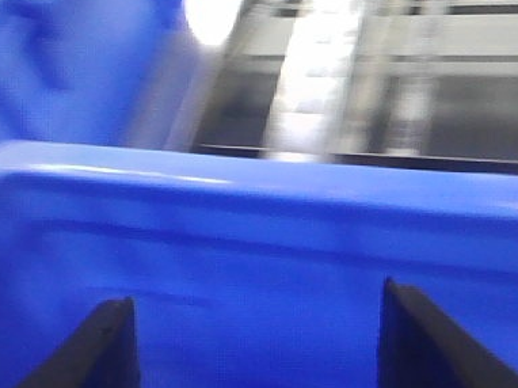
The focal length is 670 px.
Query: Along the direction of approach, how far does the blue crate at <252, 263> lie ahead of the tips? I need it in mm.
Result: 116 mm
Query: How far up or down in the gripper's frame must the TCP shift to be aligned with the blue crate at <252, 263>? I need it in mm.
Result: down by 50 mm
